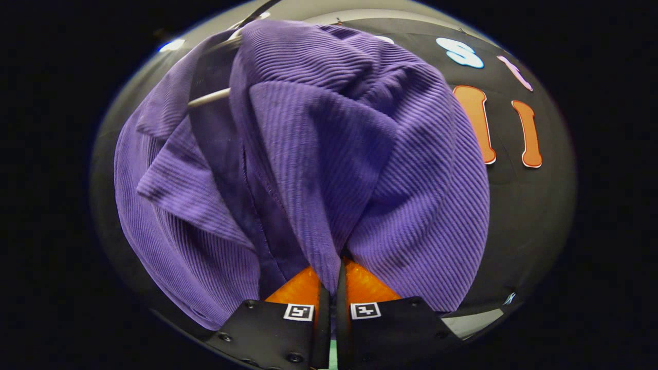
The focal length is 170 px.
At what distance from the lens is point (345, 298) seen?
0.075 m

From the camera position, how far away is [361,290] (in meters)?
0.083

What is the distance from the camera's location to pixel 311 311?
0.060 metres

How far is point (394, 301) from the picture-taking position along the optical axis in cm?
6.3

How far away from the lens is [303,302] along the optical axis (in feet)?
0.239

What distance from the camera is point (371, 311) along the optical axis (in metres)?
0.058

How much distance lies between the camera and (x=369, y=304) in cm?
6.4

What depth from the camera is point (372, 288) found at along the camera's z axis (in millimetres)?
84

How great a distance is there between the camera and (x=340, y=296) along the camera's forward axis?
0.076 metres
